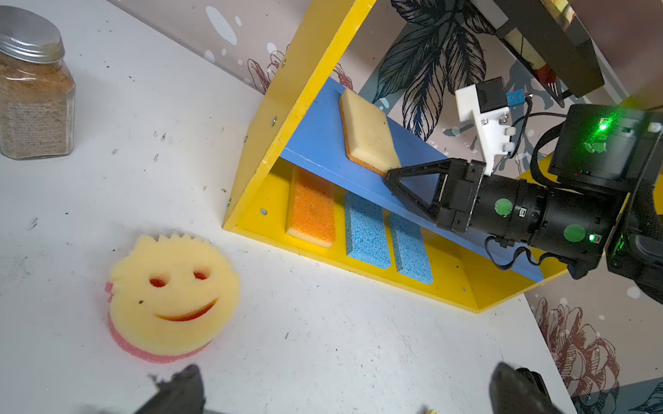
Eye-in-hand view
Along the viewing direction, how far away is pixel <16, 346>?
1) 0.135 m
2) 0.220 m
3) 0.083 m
2
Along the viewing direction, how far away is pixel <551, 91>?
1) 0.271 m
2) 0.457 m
2
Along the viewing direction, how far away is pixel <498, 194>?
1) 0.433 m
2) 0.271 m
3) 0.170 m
2
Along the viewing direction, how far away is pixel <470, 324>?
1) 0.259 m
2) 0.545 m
2
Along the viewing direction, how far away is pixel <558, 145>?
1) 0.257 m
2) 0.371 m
1
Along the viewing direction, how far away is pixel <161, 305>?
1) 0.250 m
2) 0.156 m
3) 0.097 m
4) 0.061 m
1
